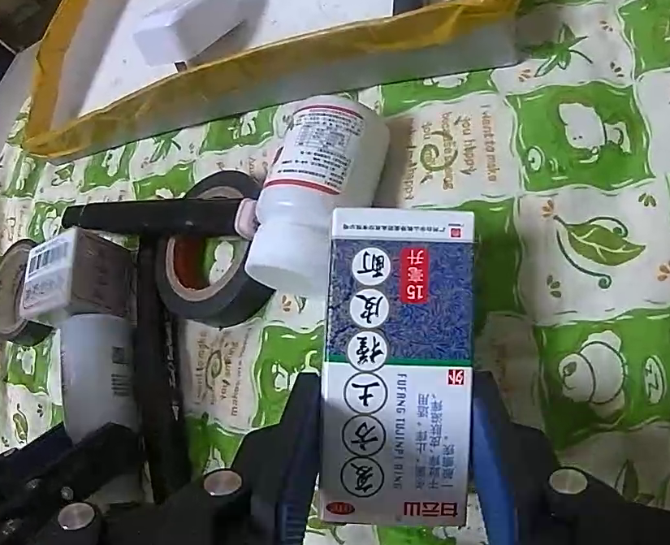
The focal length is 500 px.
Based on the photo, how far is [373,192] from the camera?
6.17 inches

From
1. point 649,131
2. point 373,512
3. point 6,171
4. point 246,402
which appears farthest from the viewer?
point 6,171

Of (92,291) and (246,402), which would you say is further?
(92,291)

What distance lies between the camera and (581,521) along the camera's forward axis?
64mm

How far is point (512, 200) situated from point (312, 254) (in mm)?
62

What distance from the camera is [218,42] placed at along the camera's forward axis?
0.24 meters

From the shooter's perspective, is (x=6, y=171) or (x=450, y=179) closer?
(x=450, y=179)

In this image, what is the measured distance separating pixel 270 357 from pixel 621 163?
13.2 cm

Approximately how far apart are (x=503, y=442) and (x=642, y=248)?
0.251ft

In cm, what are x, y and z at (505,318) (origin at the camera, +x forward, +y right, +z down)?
(13.4, 4.8, 1.3)

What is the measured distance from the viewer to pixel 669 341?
111 millimetres

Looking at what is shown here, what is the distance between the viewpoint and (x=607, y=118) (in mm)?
136

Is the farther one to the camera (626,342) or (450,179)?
(450,179)

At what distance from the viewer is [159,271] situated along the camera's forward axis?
20.2 centimetres

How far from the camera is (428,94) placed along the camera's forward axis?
17.0cm

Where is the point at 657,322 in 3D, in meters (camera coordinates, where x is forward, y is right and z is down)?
(0.114, 0.087, 0.014)

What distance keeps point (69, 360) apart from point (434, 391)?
15.5 cm

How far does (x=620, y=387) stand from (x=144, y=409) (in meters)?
0.17

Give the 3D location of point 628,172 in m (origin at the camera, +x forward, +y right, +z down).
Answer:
(0.131, 0.089, -0.030)

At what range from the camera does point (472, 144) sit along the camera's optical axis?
6.05 inches

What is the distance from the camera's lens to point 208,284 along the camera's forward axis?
0.20 m

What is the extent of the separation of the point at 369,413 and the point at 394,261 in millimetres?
36

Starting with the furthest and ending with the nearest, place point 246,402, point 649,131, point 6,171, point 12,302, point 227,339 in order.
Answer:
1. point 6,171
2. point 12,302
3. point 227,339
4. point 246,402
5. point 649,131
